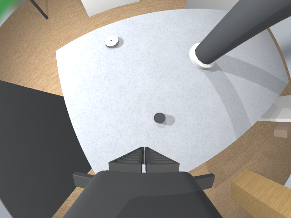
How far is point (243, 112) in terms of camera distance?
0.335 m

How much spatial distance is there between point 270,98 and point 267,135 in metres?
1.936

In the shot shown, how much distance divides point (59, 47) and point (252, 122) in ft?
6.369

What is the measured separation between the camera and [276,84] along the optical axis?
0.367 metres

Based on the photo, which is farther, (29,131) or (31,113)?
(31,113)

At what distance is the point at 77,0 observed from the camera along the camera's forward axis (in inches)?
45.56

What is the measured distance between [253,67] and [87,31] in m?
1.663

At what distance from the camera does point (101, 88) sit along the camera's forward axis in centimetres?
30.5

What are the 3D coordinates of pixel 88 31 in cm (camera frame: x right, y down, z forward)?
(-71.3, -97.7, 115.4)

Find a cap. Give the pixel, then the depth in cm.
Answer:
(159,118), 29.4 cm

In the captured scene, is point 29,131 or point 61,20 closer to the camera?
point 29,131

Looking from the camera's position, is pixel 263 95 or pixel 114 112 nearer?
pixel 114 112

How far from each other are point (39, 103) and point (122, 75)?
1.682 feet

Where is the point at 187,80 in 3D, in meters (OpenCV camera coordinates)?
(0.123, -0.081, 0.323)

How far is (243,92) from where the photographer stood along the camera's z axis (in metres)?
0.339

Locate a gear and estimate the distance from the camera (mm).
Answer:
[111, 42], 300 mm

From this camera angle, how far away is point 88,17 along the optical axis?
116.0cm

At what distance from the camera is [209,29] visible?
33.9 cm

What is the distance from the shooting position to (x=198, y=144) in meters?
0.318
